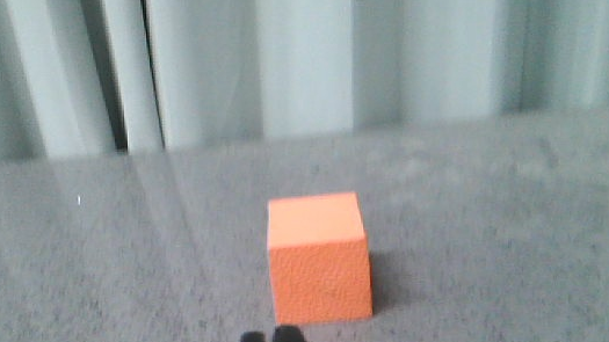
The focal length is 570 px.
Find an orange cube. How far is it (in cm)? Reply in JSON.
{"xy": [317, 241], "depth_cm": 33.1}
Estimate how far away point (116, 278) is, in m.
0.435
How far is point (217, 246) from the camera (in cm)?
46.3
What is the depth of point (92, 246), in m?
0.487
